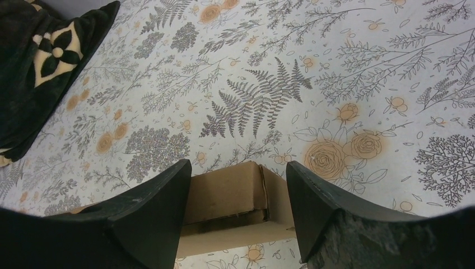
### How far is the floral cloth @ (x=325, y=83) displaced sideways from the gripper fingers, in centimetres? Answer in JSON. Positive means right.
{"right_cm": 9.7}

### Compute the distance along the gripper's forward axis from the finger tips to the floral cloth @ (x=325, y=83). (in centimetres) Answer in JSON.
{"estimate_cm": 14.0}

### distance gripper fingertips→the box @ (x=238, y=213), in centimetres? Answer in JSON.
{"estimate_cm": 3.3}

